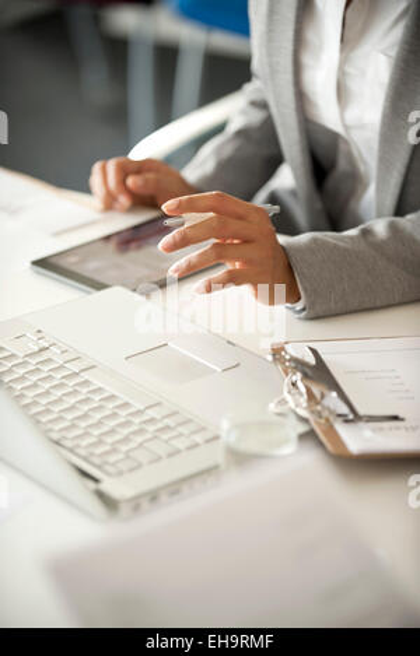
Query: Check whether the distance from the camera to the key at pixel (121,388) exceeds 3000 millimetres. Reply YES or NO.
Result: NO
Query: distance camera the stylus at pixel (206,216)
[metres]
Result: ~1.530 metres
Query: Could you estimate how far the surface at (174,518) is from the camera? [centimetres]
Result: ~124.6 centimetres
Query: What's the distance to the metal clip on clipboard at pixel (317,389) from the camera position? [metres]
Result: ~1.407 metres
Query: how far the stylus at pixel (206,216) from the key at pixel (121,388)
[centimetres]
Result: ~22.7 centimetres
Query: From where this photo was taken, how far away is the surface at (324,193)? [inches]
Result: ~78.0 inches
